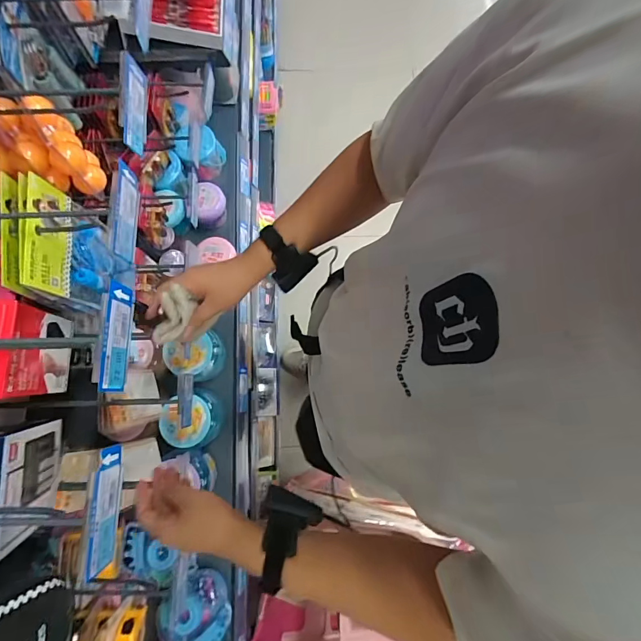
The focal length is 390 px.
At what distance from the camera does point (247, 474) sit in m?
1.074

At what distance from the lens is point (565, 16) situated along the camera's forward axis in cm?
20.2

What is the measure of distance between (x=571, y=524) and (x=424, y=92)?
335mm

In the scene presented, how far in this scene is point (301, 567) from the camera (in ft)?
1.341

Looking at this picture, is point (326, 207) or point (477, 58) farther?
point (326, 207)

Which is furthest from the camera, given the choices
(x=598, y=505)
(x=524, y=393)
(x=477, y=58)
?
(x=477, y=58)

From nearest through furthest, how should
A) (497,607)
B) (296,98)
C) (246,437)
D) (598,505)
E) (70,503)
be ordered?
1. (598,505)
2. (497,607)
3. (70,503)
4. (246,437)
5. (296,98)

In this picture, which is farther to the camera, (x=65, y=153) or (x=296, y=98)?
(x=296, y=98)

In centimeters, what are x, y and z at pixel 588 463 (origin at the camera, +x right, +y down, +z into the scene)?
(11.7, 6.2, 18.4)

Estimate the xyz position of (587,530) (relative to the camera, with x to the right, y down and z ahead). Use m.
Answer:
(0.117, 0.092, 0.187)

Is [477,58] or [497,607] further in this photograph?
[497,607]

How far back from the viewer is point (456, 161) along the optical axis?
262 mm

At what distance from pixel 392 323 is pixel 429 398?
0.085m

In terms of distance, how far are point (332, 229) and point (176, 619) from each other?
0.716 meters

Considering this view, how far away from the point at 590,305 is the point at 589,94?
0.103 metres

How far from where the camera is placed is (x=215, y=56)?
0.723 meters

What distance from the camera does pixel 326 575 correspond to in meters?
0.400

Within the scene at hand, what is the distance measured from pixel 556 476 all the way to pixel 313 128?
5.911ft

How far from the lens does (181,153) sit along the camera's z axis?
32.45 inches

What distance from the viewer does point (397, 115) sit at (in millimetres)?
389

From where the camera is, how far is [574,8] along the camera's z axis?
19.8 cm

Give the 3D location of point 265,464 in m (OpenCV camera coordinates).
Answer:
(-0.176, 0.450, 1.264)

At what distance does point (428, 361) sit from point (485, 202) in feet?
0.380
